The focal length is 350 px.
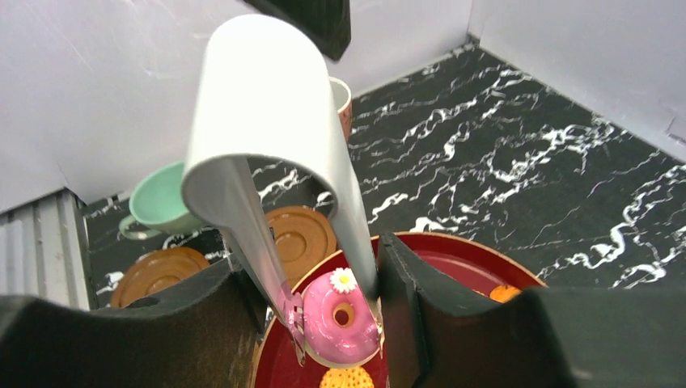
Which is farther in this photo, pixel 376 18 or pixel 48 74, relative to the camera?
pixel 376 18

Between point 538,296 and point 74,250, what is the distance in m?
0.53

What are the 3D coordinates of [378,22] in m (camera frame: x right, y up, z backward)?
(0.056, 0.286, -0.569)

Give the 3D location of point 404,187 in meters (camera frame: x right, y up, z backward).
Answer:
(0.079, 0.014, -0.457)

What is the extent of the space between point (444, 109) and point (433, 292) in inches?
20.26

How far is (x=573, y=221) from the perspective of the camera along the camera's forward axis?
1.350 feet

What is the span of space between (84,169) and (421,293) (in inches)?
21.52

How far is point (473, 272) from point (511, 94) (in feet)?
1.10

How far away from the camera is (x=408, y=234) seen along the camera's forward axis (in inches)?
14.97

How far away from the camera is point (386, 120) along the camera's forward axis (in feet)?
1.77

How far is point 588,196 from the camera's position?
1.417 ft

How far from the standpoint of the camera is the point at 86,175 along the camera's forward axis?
48.2cm

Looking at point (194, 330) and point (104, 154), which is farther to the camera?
point (104, 154)

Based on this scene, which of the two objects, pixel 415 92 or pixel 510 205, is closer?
pixel 510 205

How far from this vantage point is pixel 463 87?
22.88 inches

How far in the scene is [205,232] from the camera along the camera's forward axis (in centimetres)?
43.1

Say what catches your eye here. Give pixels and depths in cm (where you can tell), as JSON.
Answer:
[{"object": "teal cup", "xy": [162, 202], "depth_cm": 42.2}, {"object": "pink doughnut", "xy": [340, 319]}]

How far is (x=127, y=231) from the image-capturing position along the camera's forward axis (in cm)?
39.4
